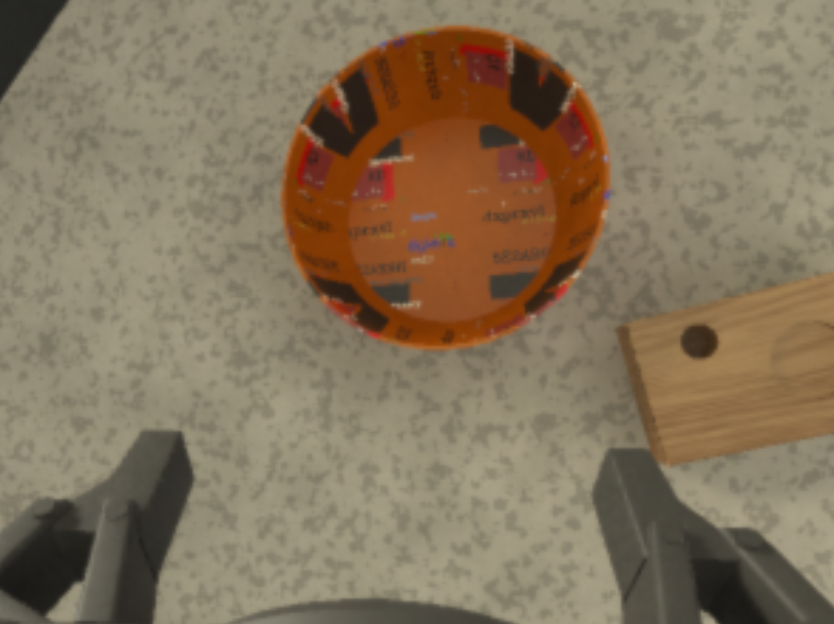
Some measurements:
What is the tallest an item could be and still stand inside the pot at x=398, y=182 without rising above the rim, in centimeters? 6
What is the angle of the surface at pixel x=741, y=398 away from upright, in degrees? 90
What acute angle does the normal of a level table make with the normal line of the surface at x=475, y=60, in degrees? 79
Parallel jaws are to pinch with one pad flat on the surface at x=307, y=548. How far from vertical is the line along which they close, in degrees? 0
